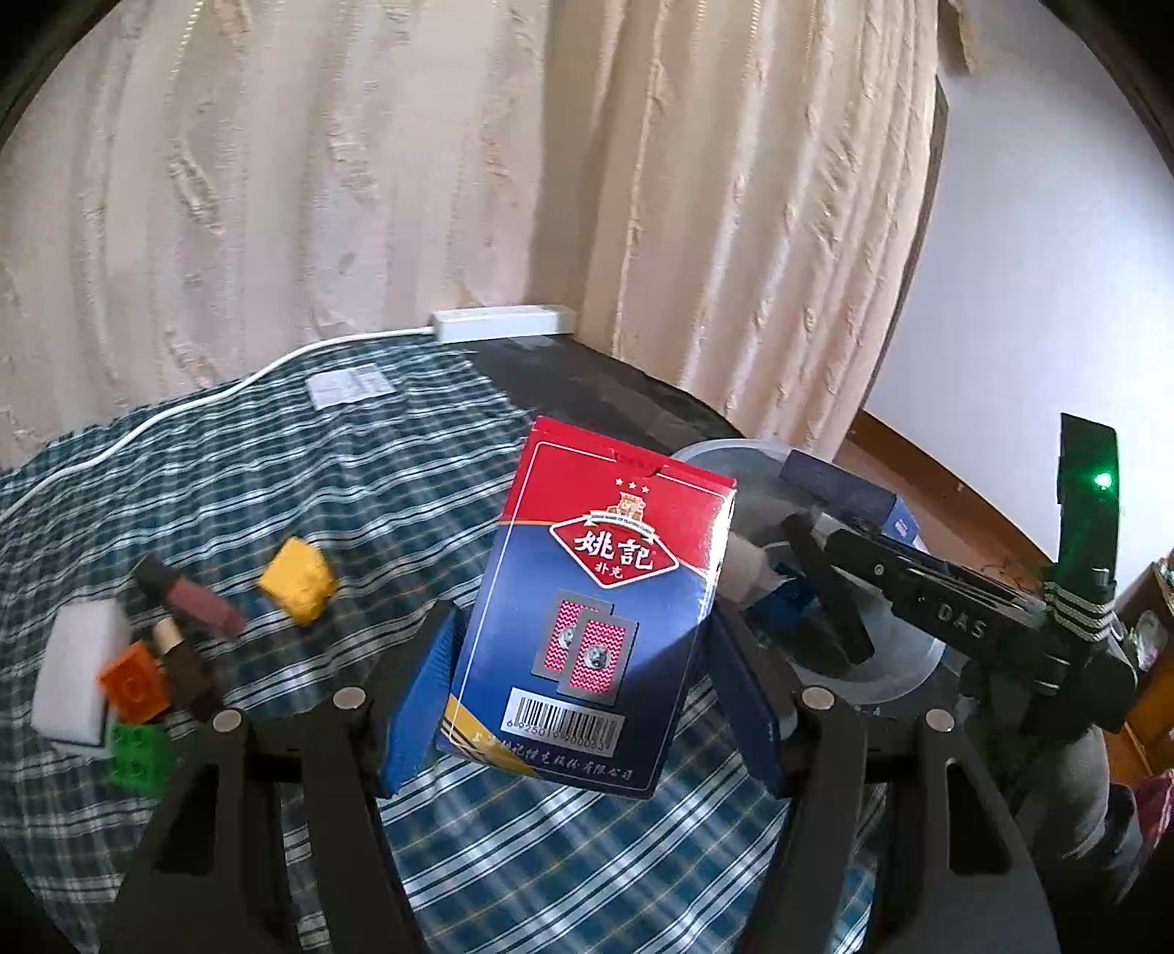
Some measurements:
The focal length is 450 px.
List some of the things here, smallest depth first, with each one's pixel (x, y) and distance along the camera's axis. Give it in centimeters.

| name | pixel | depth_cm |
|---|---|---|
| dark blue box | [574, 666] | 10.1 |
| yellow block | [299, 579] | 18.2 |
| clear plastic bowl | [905, 655] | 20.8 |
| dark blue box | [851, 499] | 26.7 |
| white paper | [327, 389] | 37.5 |
| white power strip | [472, 324] | 49.5 |

